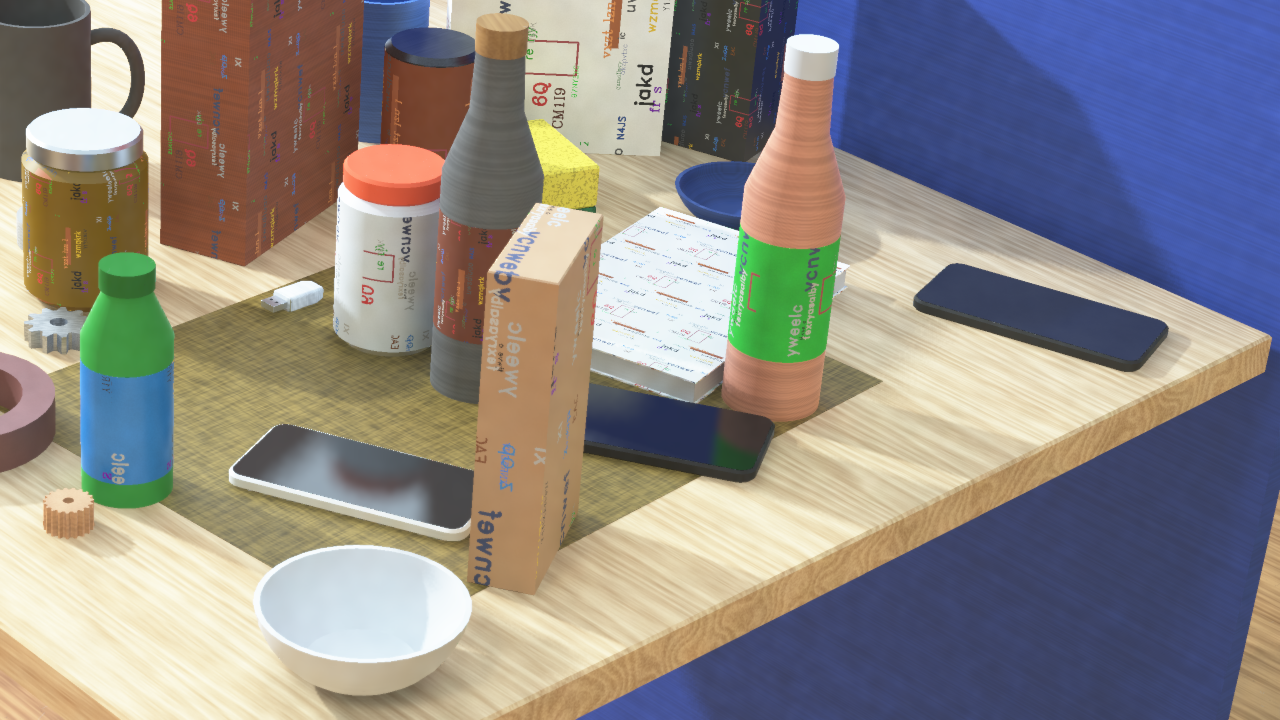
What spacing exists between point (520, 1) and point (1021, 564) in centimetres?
56.6

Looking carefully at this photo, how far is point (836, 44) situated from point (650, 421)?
0.247 meters

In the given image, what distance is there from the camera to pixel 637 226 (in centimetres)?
182.5

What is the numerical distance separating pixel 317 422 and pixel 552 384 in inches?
9.84

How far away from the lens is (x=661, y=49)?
76.40 inches

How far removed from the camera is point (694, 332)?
1689 mm

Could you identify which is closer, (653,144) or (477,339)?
(477,339)

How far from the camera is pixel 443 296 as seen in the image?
159.6 centimetres

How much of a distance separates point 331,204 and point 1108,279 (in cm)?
53.6

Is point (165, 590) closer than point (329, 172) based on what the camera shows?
Yes

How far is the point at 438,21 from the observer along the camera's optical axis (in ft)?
7.195

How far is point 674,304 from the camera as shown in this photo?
67.81 inches

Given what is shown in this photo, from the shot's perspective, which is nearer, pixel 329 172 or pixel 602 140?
pixel 329 172

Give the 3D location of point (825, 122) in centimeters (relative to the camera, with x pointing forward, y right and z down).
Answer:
(156.1, 10.7, -13.7)

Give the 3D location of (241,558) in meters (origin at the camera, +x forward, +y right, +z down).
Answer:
(1.439, -0.212, 0.106)

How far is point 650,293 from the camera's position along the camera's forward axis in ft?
5.688

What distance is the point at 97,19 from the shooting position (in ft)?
6.993

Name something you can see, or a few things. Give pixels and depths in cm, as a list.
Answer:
- jar (81,201): 163.9 cm
- phone (675,434): 158.5 cm
